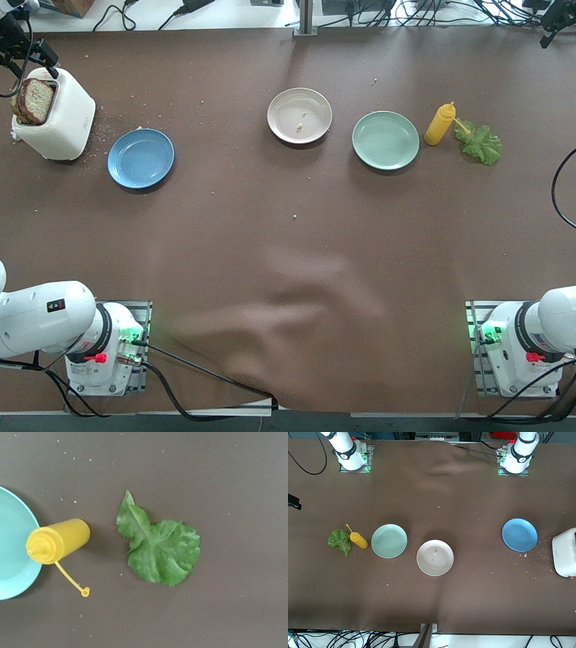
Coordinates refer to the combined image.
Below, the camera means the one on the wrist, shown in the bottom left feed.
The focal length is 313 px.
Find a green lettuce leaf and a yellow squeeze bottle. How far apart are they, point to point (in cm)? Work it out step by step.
Green lettuce leaf: pixel (160, 546), depth ≈ 51.8 cm
Yellow squeeze bottle: pixel (59, 541), depth ≈ 39.0 cm
Gap in the image plane ≈ 12.7 cm
Depth gap = 51.8 − 39.0 = 12.8 cm
Distance = √(gap in the image plane² + depth gap²) = √(12.7² + 12.8²) = 18.0 cm
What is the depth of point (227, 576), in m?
0.541
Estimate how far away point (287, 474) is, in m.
0.493
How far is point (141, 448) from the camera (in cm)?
48.9
